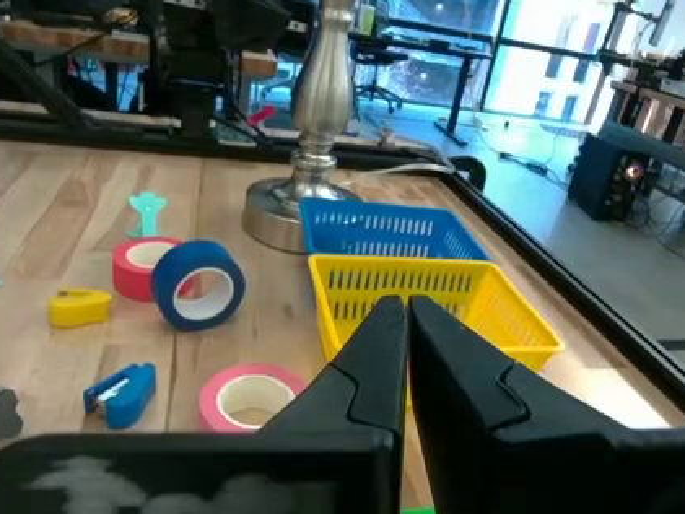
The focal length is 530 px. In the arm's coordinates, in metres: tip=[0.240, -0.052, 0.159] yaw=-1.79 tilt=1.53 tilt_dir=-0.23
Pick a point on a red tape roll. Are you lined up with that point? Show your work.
Red tape roll: pixel (139, 252)
Where the gripper would land, going straight down: below the image
Offset right in the image: about -0.174 m
Offset up in the image: about 0.292 m
Image right, in the arm's axes = (cos(yaw), sin(yaw)) = (cos(-1.79), sin(-1.79)) = (-0.217, -0.976)
Image up, in the arm's axes = (-sin(yaw), cos(yaw)) = (0.976, -0.217)
Move = offset right * image right + offset up * image up = -0.174 * (-0.217, -0.976) + 0.292 * (0.976, -0.217) = (0.323, 0.106) m
New position = tip + move = (0.240, -0.052) + (0.323, 0.106) = (0.563, 0.054) m
Distance to move = sqrt(0.323^2 + 0.106^2) = 0.340 m
Lined up (within 0.02 m)? 0.340 >= 0.02, so no
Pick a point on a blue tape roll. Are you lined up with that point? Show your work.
Blue tape roll: pixel (200, 256)
Where the gripper would land, going straight down: below the image
Offset right in the image: about -0.108 m
Offset up in the image: about 0.233 m
Image right, in the arm's axes = (cos(yaw), sin(yaw)) = (cos(-1.79), sin(-1.79)) = (-0.217, -0.976)
Image up, in the arm's axes = (-sin(yaw), cos(yaw)) = (0.976, -0.217)
Move = offset right * image right + offset up * image up = -0.108 * (-0.217, -0.976) + 0.233 * (0.976, -0.217) = (0.251, 0.055) m
New position = tip + move = (0.240, -0.052) + (0.251, 0.055) = (0.491, 0.003) m
Distance to move = sqrt(0.251^2 + 0.055^2) = 0.257 m
Lined up (within 0.02 m)? 0.257 >= 0.02, so no
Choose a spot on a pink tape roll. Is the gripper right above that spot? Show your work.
Pink tape roll: pixel (251, 386)
Where the gripper would land, going straight down: below the image
Offset right in the image: about -0.057 m
Offset up in the image: about 0.158 m
Image right, in the arm's axes = (cos(yaw), sin(yaw)) = (cos(-1.79), sin(-1.79)) = (-0.217, -0.976)
Image up, in the arm's axes = (-sin(yaw), cos(yaw)) = (0.976, -0.217)
Move = offset right * image right + offset up * image up = -0.057 * (-0.217, -0.976) + 0.158 * (0.976, -0.217) = (0.167, 0.021) m
New position = tip + move = (0.240, -0.052) + (0.167, 0.021) = (0.407, -0.031) m
Distance to move = sqrt(0.167^2 + 0.021^2) = 0.168 m
Lined up (within 0.02 m)? 0.168 >= 0.02, so no
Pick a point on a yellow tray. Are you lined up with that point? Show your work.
Yellow tray: pixel (464, 285)
Where the gripper would land, going straight down: below the image
Offset right in the image: about 0.087 m
Offset up in the image: about 0.285 m
Image right, in the arm's axes = (cos(yaw), sin(yaw)) = (cos(-1.79), sin(-1.79)) = (-0.217, -0.976)
Image up, in the arm's axes = (-sin(yaw), cos(yaw)) = (0.976, -0.217)
Move = offset right * image right + offset up * image up = 0.087 * (-0.217, -0.976) + 0.285 * (0.976, -0.217) = (0.259, -0.147) m
New position = tip + move = (0.240, -0.052) + (0.259, -0.147) = (0.499, -0.199) m
Distance to move = sqrt(0.259^2 + (-0.147)^2) = 0.298 m
Lined up (within 0.02 m)? 0.298 >= 0.02, so no
